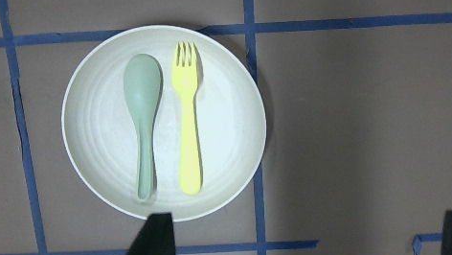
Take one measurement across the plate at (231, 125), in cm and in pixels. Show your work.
Real span ≈ 20.2 cm
Opposite edges: (62, 114), (265, 132)
Span in the image = √((265 - 62)² + (132 - 114)²) = 204 px
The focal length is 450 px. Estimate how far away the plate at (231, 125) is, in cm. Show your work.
Depth = focal length × real span / span in the image = 450 × 20.2 / 204 = 44.6 cm
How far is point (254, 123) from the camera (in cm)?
45.2
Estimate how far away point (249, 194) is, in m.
0.485
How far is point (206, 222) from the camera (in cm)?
49.2
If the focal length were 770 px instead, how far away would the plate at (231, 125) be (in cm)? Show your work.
Depth = focal length × real span / span in the image = 770 × 20.2 / 204 = 76.2 cm
